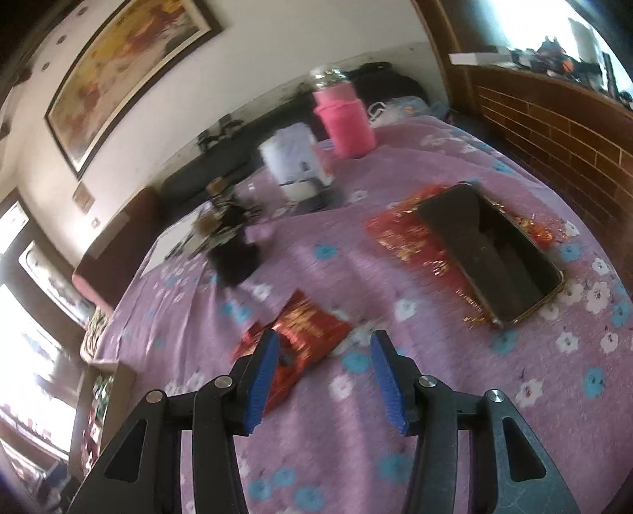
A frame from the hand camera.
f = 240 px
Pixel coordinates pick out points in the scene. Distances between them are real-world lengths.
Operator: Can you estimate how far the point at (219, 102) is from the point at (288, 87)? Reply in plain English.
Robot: That's roughly 46.9 centimeters.
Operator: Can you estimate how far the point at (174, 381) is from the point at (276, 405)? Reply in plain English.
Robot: That's roughly 15.5 centimeters.
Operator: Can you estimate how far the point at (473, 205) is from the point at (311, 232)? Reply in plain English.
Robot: That's roughly 18.3 centimeters.
